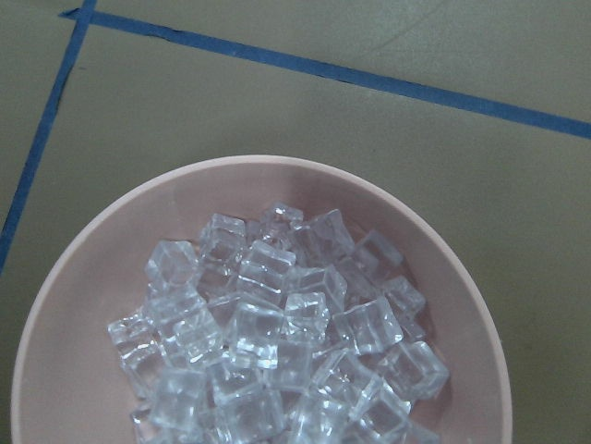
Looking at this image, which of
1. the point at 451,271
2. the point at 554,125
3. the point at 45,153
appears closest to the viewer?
the point at 451,271

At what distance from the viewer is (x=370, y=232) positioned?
0.697 feet

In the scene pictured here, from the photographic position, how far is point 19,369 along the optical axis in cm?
18.0

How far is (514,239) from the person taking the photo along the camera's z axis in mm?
262

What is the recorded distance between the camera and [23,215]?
29.1 centimetres

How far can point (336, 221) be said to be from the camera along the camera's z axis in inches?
8.49

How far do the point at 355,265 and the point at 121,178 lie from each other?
0.17m

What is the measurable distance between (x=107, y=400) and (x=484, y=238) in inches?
9.21

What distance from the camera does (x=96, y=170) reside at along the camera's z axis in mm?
290

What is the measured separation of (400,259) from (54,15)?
0.29 metres

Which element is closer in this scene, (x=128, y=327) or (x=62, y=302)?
(x=62, y=302)

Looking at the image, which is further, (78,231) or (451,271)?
(78,231)

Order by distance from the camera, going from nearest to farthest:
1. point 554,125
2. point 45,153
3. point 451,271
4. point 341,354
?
point 451,271, point 341,354, point 554,125, point 45,153

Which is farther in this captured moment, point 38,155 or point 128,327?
point 38,155

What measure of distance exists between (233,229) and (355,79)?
0.13 meters

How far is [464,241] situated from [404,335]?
3.40 inches

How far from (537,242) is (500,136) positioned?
7.0 centimetres

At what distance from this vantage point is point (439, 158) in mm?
271

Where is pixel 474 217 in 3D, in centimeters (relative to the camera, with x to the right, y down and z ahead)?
(11.0, -0.2, 26.6)

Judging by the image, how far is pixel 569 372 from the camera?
0.25 meters

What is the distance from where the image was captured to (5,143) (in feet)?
0.97

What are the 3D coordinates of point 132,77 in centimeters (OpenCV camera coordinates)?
(-11.3, -9.9, 29.5)

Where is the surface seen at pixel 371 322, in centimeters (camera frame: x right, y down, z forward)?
(3.7, 5.0, 20.9)
